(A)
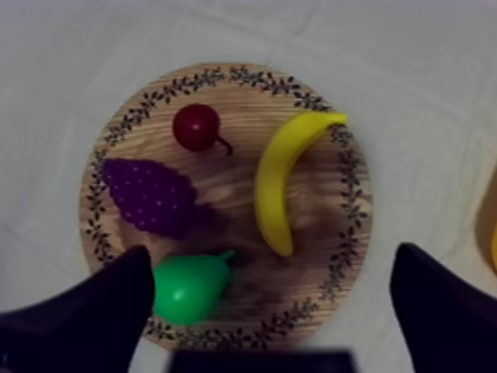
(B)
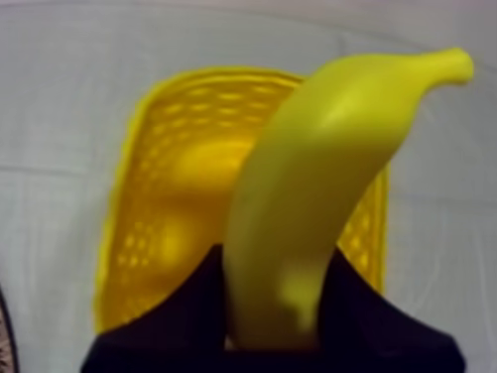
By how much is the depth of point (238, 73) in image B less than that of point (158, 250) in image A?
11.8 centimetres
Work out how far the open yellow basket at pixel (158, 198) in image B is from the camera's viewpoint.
31.6 centimetres
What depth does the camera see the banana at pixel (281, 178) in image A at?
34.6 centimetres
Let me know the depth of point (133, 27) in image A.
41.8 centimetres
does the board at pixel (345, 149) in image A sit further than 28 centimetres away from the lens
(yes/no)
yes
